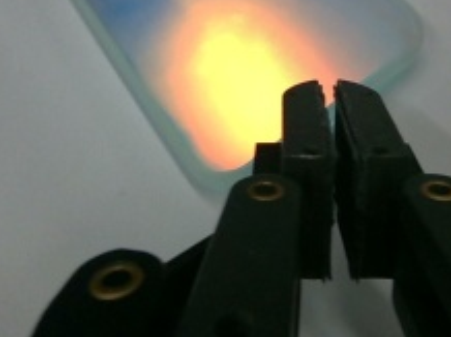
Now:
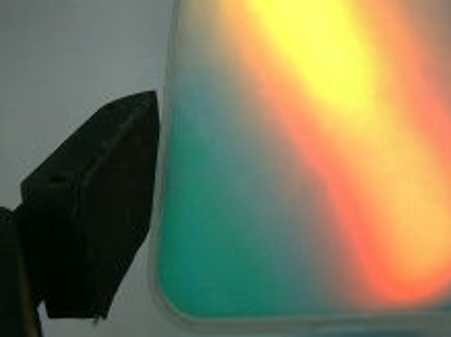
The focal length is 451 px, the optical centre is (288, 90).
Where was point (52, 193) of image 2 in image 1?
on the gripper
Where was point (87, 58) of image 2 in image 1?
out of view
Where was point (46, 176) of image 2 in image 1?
on the gripper
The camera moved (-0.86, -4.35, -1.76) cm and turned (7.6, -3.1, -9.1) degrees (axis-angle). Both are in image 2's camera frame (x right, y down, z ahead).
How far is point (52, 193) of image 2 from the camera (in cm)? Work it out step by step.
Match in image 1: it moves with the camera, so can't triangulate
Depth ~ 6.0 cm
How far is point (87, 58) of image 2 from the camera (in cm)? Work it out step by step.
Match in image 1: out of view, so can't triangulate
Depth ~ 20.1 cm
